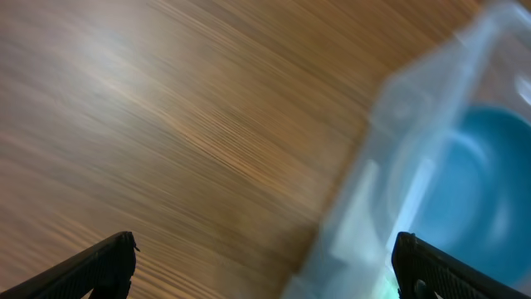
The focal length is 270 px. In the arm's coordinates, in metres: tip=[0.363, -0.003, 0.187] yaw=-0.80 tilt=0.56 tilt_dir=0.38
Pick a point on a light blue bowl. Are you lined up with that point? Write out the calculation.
Light blue bowl: at (473, 221)
Spot straight below the gripper: (221, 190)
Offset right in the image ≈ 0.304 m
Offset up in the image ≈ -0.039 m
Image right, in the arm's axes = (cos(yaw), sin(yaw)) = (cos(-0.80), sin(-0.80)) = (0.697, -0.717)
Image up, in the arm's axes = (-sin(yaw), cos(yaw)) = (0.717, 0.697)
Move = offset right · image right + offset up · image up = 0.304 · (0.697, -0.717) + (-0.039) · (0.717, 0.697) = (0.184, -0.245) m
Target = tip + move = (0.363, -0.003) + (0.184, -0.245) = (0.547, -0.248) m
Length of the move = √(0.184² + (-0.245)²) = 0.306 m
Lined up (within 0.02 m)? 0.306 ≥ 0.02, so no
